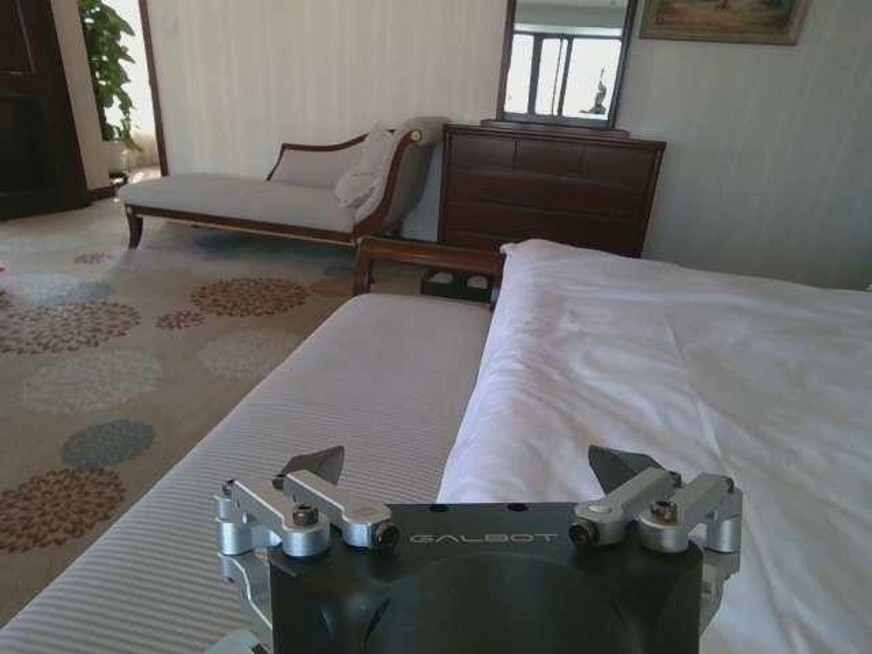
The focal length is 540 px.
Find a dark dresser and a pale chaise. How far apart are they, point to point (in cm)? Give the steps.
Dark dresser: at (545, 184), depth ~ 292.6 cm
Pale chaise: at (274, 198), depth ~ 312.4 cm
Difference across the image ~ 154.1 cm
Depth difference = 312.4 - 292.6 = 19.8 cm
Total distance = sqrt(difference across the image**2 + depth difference**2) = sqrt(154.1**2 + 19.8**2) = 155.4 cm
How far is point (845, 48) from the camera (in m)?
2.813
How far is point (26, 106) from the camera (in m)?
3.686
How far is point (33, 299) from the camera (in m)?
2.499
